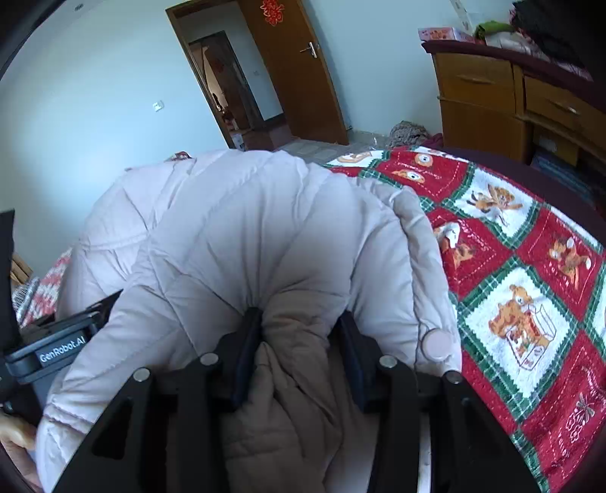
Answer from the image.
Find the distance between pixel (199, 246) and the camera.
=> ~0.132 m.
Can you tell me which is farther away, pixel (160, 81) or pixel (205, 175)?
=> Pixel (160, 81).
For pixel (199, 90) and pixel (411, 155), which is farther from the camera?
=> Pixel (199, 90).
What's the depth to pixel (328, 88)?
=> ~1.538 m.
